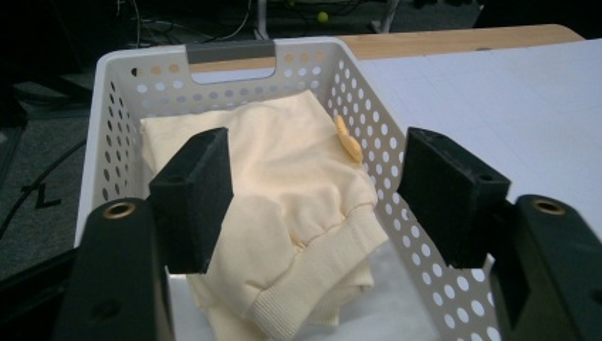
estimated 3D distance, pixel 452,249 to pixel 261,239: 12.3cm
camera range to pixel 452,249: 8.4cm
farther one between pixel 303,175 and pixel 520,93: Pixel 520,93
camera range to pixel 70,220: 90.3cm
